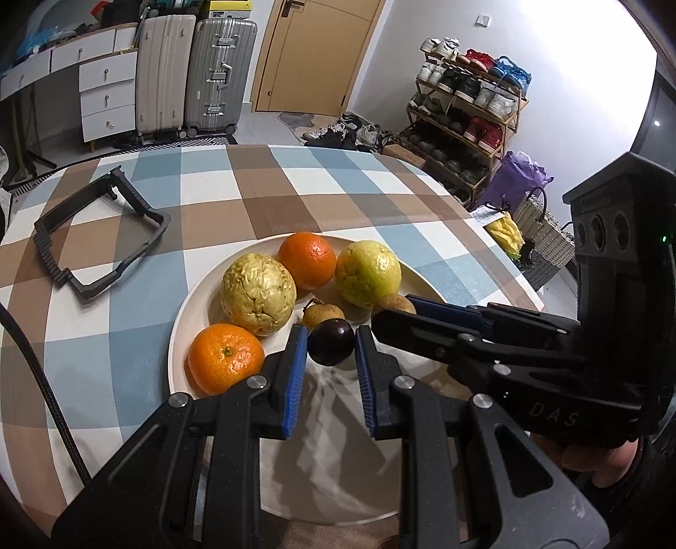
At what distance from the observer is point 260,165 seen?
31.5cm

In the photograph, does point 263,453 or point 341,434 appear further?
point 341,434

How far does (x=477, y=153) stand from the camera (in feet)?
4.327

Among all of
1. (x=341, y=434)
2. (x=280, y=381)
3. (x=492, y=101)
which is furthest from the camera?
(x=492, y=101)

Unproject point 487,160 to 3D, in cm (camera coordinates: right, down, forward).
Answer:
(92.4, -61.7, 124.7)

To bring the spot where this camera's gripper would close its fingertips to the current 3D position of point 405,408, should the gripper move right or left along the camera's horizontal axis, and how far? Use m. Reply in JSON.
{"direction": "right", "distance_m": 0.023}

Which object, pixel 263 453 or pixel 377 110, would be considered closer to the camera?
pixel 263 453

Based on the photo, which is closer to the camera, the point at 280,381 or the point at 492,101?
the point at 280,381

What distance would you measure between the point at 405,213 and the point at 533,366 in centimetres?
28.1

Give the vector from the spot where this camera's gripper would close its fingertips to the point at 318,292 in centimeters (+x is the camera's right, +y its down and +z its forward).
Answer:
(-0.9, -1.4, 6.6)

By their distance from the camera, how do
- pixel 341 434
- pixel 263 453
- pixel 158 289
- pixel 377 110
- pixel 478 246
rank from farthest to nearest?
pixel 377 110 → pixel 478 246 → pixel 158 289 → pixel 341 434 → pixel 263 453

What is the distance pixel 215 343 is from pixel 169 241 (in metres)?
0.128

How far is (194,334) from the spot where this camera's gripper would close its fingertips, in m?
0.079

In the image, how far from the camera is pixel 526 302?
0.949 ft

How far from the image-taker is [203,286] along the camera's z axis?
14.6 cm

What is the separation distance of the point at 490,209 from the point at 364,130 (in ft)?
4.500

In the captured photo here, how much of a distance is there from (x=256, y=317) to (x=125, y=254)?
5.61 inches

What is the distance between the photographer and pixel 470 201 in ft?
4.454

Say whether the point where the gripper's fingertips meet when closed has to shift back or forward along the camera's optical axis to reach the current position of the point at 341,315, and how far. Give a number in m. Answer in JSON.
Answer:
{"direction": "forward", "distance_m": 0.031}

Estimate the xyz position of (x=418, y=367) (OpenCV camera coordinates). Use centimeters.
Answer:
(6.5, 7.6, 17.5)

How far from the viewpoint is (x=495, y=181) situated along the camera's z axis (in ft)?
3.783

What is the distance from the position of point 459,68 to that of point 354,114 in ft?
4.240

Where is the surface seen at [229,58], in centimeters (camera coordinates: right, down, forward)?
(-56.3, -113.8, 101.2)

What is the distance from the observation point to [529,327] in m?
0.119

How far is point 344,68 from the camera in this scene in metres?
1.886

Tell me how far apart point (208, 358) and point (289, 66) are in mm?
2304

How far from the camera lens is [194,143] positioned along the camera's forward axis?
122.4 centimetres
